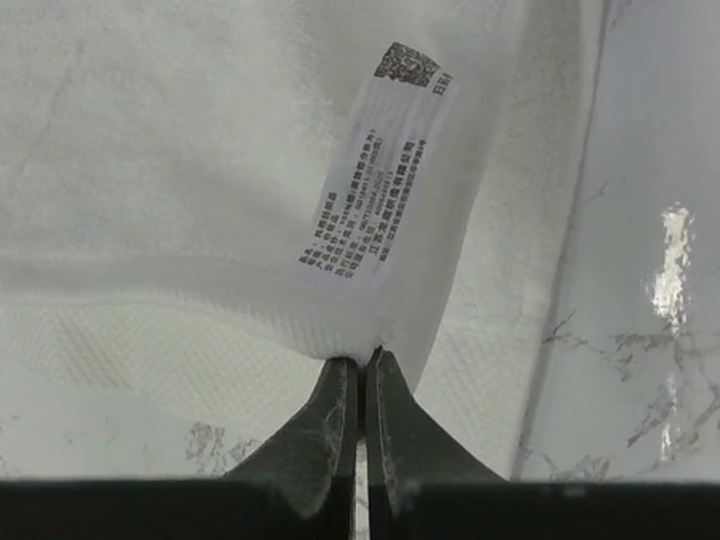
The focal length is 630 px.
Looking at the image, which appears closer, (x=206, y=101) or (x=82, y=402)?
(x=206, y=101)

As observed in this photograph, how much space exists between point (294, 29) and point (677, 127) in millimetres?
133

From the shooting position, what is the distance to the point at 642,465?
0.22 metres

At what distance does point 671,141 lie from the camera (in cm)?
19.8

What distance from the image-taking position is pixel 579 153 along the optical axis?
0.685 ft

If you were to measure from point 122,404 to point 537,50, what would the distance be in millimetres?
246

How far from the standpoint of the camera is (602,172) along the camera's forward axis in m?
0.21

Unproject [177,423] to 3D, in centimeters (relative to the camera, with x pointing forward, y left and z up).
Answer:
(29.8, 8.7, -7.3)

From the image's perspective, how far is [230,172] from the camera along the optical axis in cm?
24.1

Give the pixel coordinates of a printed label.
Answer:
(379, 164)

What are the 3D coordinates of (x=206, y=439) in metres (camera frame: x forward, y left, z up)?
(0.293, 0.072, -0.079)

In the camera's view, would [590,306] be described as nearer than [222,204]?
Yes

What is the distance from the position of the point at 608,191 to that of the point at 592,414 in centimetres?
8.0

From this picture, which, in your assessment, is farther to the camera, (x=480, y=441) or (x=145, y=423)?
(x=145, y=423)

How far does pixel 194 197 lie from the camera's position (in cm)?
24.8

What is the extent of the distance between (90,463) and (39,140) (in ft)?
0.54

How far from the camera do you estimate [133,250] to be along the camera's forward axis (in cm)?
25.9

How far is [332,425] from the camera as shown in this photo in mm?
98
